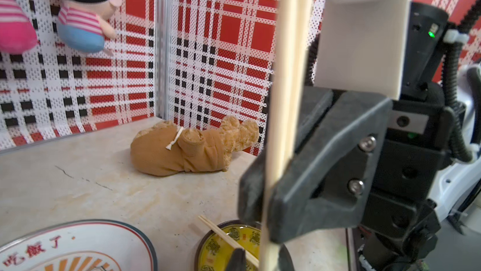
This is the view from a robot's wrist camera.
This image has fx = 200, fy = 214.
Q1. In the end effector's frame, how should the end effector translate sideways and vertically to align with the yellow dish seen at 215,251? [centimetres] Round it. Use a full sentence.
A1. Aligning the claw with the yellow dish seen at 215,251 in the gripper's frame takes 7 centimetres left and 19 centimetres down.

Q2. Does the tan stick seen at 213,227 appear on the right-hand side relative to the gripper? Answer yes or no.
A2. no

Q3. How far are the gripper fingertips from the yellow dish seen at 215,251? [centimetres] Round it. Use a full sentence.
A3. From the fingertips, the distance to the yellow dish seen at 215,251 comes to 25 centimetres.

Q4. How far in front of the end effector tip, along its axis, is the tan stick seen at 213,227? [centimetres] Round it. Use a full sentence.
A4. Projected onto the approach axis, the distance from the fingertips to the tan stick seen at 213,227 comes to 17 centimetres.

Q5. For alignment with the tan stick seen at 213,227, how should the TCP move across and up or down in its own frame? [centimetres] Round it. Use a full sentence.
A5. The sideways and vertical offset from the gripper's axis to the tan stick seen at 213,227 is 7 centimetres left and 18 centimetres down.

